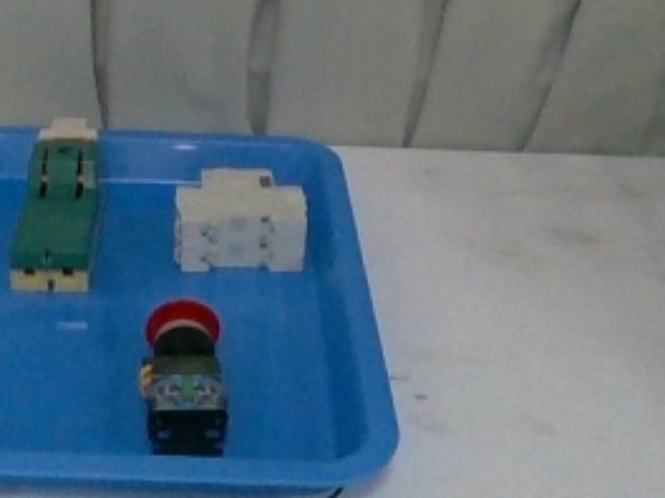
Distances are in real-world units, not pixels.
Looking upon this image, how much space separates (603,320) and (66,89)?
0.389 metres

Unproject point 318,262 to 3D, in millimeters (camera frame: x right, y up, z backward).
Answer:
(-9, -8, -599)

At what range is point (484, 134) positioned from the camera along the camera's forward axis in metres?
0.762

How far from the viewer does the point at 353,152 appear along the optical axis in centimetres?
75.1

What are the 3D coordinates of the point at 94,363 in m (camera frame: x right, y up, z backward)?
(-0.123, -0.059, -0.510)

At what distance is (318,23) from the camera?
68.3cm

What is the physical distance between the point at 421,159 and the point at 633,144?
0.157m

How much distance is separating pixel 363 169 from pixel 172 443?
331 mm

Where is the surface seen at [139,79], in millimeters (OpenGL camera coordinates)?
(-137, 120, -701)

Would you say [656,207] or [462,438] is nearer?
[462,438]

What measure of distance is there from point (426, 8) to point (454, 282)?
20.5cm

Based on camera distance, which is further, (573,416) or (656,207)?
(656,207)

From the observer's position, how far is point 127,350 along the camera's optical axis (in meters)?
0.521

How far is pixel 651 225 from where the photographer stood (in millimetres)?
697

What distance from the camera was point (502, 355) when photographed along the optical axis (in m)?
0.554

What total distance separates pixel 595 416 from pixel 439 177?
10.16 inches

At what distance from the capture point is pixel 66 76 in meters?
0.694

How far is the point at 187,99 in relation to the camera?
715mm

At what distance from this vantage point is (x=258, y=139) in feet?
2.246

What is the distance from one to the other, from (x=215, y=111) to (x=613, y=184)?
28.9cm
